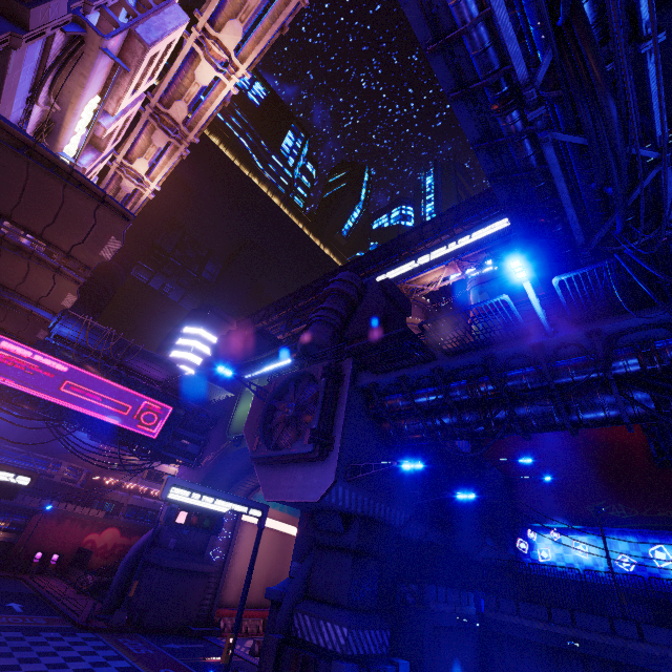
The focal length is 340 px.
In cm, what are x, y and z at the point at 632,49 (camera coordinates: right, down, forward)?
(571, -551, 647)

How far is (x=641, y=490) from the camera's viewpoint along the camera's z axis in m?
22.0

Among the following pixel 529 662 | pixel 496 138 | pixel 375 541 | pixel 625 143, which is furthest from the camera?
pixel 529 662

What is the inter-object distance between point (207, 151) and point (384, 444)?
83.7m

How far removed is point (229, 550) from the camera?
93.6ft

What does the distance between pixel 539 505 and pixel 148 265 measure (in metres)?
85.8

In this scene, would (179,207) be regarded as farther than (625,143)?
Yes

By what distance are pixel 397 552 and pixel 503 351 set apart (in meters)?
13.1

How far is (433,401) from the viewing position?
42.0 feet

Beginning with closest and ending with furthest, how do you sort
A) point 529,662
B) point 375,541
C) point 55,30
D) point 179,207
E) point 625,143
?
1. point 625,143
2. point 55,30
3. point 375,541
4. point 529,662
5. point 179,207

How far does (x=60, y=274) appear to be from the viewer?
40.7 feet

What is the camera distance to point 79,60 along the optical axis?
10.1m

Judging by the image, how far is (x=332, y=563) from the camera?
1415cm

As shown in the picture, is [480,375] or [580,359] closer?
[580,359]

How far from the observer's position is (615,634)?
49.7 ft

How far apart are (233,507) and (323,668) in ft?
21.7

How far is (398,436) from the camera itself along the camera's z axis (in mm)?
15062

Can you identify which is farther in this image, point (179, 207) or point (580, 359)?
point (179, 207)

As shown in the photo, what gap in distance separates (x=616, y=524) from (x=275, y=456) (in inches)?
922

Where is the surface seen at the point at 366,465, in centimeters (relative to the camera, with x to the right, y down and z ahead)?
(120, 502, 1301)

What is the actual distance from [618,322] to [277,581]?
3733 cm

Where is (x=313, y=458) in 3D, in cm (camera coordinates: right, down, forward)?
(-90, 490, 1346)

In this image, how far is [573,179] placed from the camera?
10164 mm
